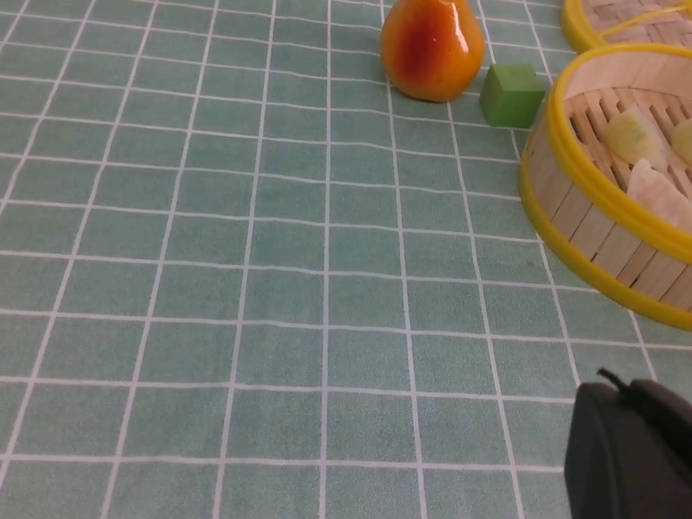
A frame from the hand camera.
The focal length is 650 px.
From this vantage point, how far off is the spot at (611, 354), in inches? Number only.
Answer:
15.0
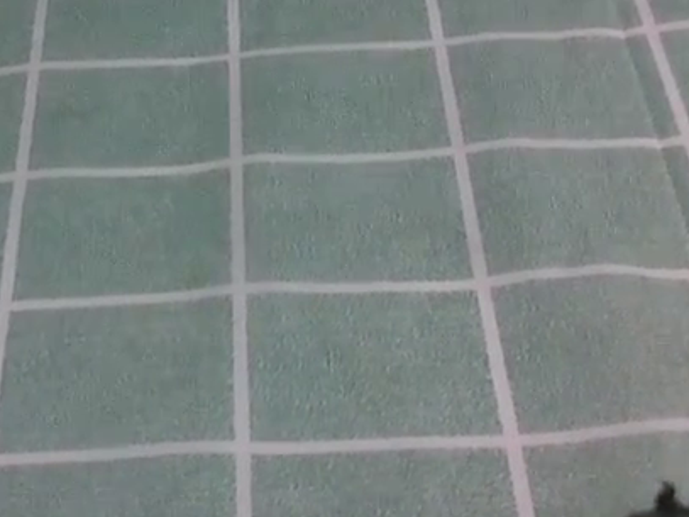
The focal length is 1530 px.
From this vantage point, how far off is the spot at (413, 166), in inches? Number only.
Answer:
13.6
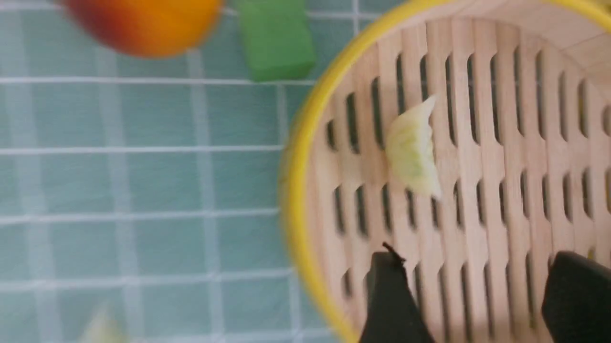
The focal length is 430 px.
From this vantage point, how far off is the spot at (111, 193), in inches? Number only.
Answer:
9.8
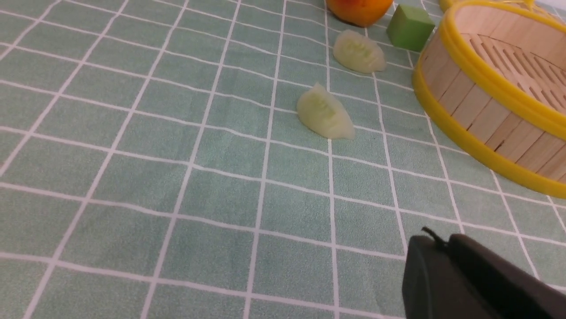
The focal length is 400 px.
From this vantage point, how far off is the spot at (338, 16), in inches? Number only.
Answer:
17.7
